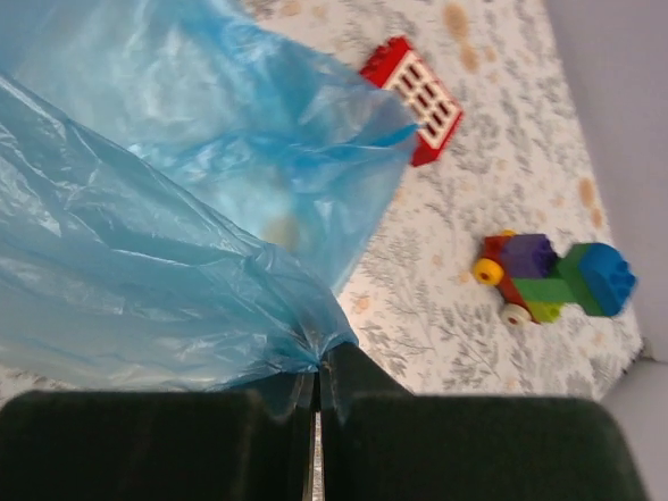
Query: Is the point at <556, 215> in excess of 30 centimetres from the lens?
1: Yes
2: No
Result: 1: Yes
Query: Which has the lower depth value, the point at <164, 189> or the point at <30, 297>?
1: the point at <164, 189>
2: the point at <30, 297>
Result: 2: the point at <30, 297>
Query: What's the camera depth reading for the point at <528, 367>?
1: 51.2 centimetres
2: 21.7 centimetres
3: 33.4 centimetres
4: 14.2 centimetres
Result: 1: 51.2 centimetres
